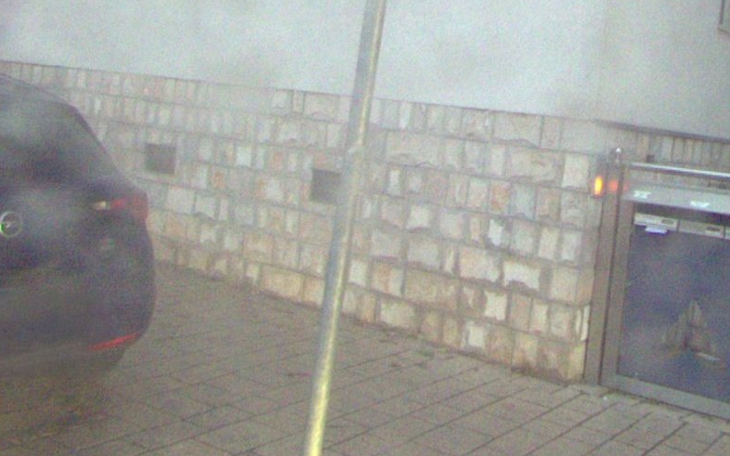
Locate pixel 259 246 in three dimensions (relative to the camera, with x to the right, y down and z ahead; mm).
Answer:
(-756, 121, 6947)

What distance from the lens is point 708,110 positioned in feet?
20.6

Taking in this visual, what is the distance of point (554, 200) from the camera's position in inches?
208

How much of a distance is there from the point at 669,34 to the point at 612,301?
172 cm

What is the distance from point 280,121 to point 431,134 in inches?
55.1

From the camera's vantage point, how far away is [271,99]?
22.6ft

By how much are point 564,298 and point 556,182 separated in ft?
2.13

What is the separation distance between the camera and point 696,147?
6.16 metres

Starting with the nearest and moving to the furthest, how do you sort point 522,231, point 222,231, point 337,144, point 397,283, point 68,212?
1. point 68,212
2. point 522,231
3. point 397,283
4. point 337,144
5. point 222,231

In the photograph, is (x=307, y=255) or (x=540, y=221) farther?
(x=307, y=255)

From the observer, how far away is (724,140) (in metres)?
6.53

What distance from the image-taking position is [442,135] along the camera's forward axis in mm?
5813

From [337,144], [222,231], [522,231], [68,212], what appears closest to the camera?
[68,212]

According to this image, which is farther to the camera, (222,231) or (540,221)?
(222,231)

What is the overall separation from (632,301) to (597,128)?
1117mm

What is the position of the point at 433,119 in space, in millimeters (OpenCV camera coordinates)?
(450, -673, 5871)

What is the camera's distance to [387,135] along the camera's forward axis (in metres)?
6.16

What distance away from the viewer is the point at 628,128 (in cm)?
529

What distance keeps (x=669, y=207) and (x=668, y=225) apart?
513 millimetres

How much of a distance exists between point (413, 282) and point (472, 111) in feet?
3.71

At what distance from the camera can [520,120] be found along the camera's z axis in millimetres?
5411

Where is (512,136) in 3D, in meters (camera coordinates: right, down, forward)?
(0.91, -0.53, 5.49)
